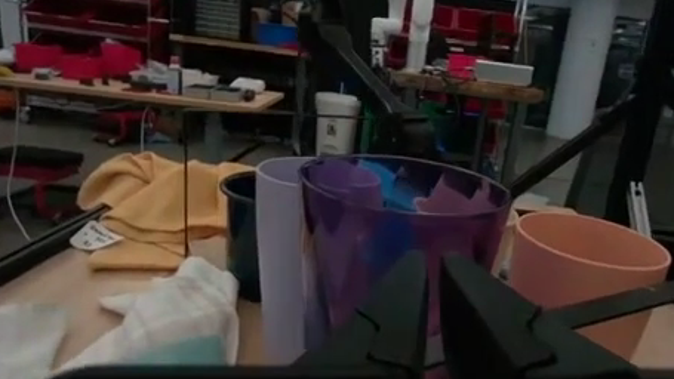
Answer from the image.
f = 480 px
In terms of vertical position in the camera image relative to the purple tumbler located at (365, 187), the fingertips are further down.
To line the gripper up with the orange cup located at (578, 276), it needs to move 7.8 centimeters right.
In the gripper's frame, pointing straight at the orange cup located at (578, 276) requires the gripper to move down.
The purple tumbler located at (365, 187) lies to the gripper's left.
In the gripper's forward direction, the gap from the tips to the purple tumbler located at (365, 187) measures 14.0 centimeters.
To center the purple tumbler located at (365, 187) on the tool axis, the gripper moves 2.7 centimeters left and 2.7 centimeters down.
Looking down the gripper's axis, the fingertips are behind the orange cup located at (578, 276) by 10.9 centimeters.
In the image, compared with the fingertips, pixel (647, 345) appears lower.
